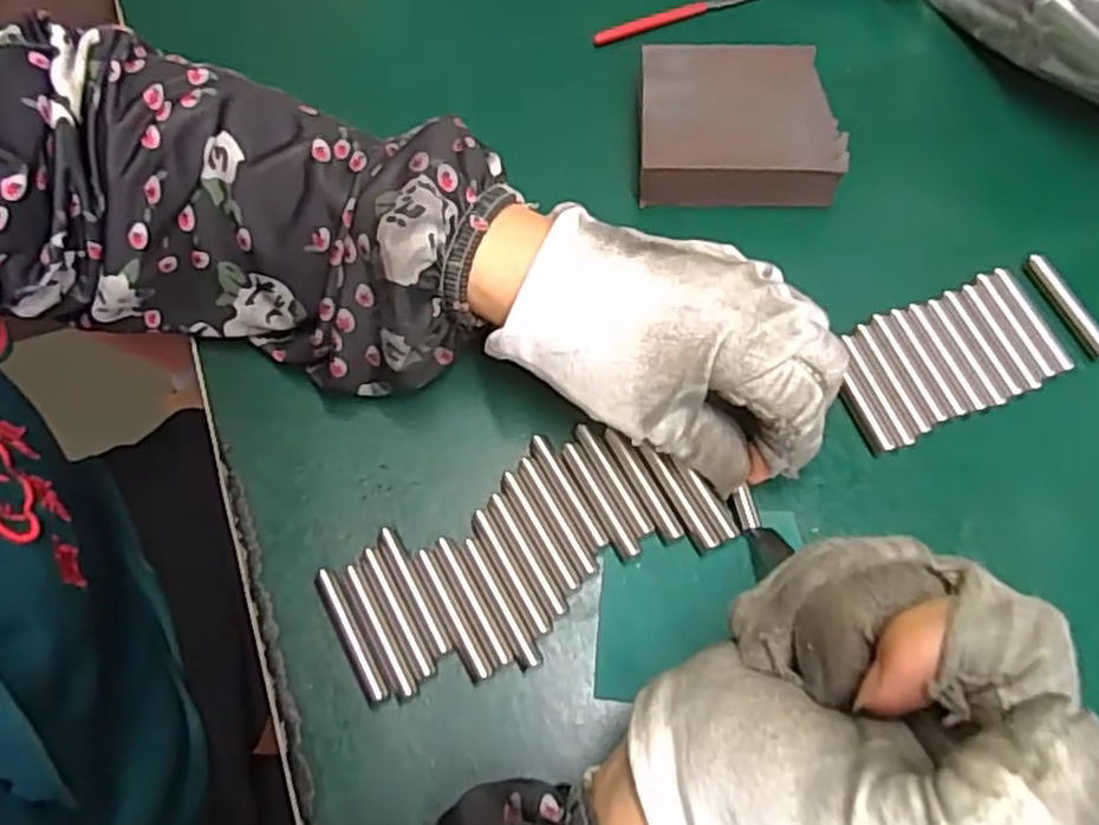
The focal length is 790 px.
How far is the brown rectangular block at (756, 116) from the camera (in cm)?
33.9
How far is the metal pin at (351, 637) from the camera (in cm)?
26.2
